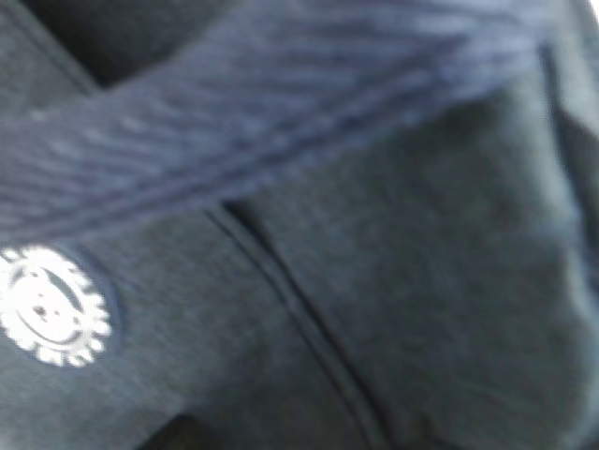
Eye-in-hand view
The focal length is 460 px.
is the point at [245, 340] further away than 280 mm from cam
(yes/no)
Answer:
no
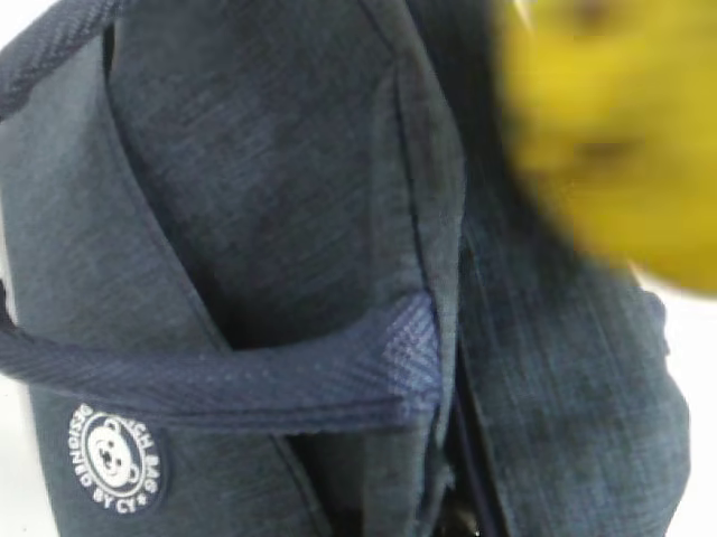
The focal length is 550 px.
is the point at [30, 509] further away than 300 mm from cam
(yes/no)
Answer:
no
